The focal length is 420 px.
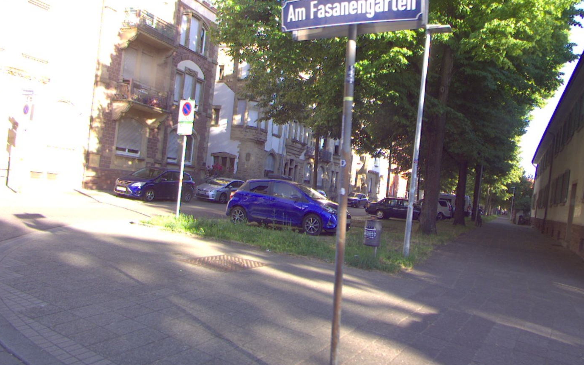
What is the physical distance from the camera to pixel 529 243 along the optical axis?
1531cm

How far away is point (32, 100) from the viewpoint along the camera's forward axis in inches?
646

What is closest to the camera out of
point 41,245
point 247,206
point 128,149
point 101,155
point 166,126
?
point 41,245

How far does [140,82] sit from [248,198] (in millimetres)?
14313

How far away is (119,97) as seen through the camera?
2258cm

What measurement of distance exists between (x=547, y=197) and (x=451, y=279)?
2289cm

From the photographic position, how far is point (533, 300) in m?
6.07

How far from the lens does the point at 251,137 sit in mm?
34006

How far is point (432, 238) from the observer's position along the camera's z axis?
12.0 m

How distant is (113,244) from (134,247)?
440mm

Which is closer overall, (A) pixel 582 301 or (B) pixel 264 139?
(A) pixel 582 301

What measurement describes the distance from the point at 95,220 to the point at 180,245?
4320 mm

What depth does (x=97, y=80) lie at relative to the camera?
71.1 ft

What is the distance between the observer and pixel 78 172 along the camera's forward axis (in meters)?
21.3

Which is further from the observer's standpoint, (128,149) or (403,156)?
(403,156)

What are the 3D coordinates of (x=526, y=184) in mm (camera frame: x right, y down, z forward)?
(38705, 301, 65293)

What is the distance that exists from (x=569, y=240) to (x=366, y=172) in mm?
44364

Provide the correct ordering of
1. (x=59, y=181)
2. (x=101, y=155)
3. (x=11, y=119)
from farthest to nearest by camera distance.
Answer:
1. (x=101, y=155)
2. (x=59, y=181)
3. (x=11, y=119)

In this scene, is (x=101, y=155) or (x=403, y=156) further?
(x=403, y=156)

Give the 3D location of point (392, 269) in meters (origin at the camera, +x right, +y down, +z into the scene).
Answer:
(1.79, 1.48, 7.24)

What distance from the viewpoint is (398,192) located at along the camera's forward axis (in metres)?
77.4

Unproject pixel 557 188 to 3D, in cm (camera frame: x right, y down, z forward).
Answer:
(1387, 31, 2052)

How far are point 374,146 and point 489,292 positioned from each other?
757 inches
